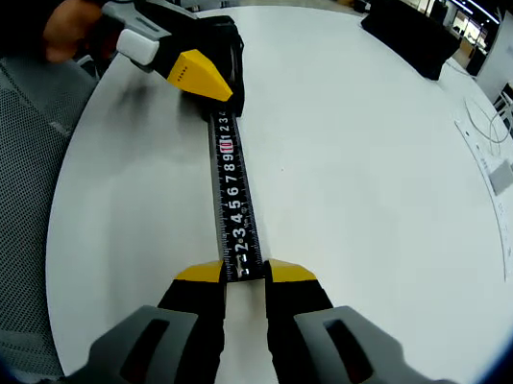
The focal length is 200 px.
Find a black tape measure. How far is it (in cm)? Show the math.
Position in the image: (236, 229)
Endpoints: (214, 199), (249, 193)
Span in the image = sqrt((249 - 214)**2 + (199 - 193)**2) = 36 px
Physical span ~ 2.4 cm
Distance from the camera = focal length * physical span / span in the image = 200 * 2.4 / 36 = 13.3 cm
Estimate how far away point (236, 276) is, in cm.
10.8
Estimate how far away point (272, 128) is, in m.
0.182
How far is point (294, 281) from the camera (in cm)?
7.8
